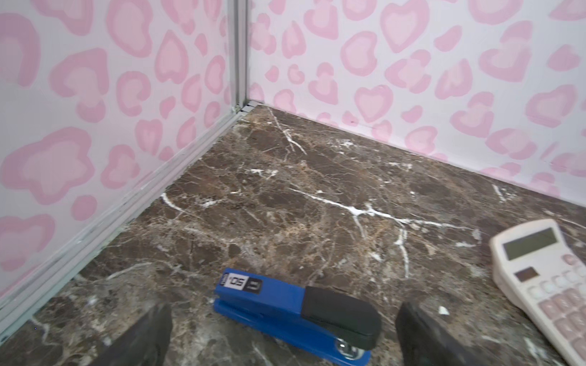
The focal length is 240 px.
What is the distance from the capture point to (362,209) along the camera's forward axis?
35.8 centimetres

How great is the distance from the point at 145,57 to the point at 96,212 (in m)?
0.217

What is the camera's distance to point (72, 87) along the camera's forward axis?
256mm

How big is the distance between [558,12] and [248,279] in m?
0.521

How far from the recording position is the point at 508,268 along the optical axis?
0.285 meters

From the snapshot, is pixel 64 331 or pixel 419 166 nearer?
pixel 64 331

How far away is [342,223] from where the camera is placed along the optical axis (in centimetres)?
33.4

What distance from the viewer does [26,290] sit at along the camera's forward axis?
235mm

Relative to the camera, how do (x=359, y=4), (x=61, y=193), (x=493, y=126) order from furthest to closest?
(x=493, y=126), (x=359, y=4), (x=61, y=193)

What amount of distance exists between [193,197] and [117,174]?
0.411ft

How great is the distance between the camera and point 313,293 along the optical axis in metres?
0.210

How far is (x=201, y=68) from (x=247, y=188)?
0.248m

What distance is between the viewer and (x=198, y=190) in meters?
0.339

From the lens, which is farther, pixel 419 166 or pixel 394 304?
pixel 419 166

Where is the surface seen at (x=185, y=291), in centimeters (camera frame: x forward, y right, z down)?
(24.5, -11.2, 10.4)

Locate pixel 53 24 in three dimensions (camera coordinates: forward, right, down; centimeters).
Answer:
(22.4, -23.7, -14.7)

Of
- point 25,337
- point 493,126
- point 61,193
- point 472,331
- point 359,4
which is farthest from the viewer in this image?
point 493,126

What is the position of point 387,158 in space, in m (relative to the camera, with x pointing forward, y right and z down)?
(0.455, 0.175, -0.042)

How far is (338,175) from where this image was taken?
0.404 metres

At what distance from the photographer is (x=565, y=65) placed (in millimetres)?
370

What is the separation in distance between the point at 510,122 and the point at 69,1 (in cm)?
64.0

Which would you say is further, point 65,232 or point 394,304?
point 65,232

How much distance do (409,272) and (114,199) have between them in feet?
1.381
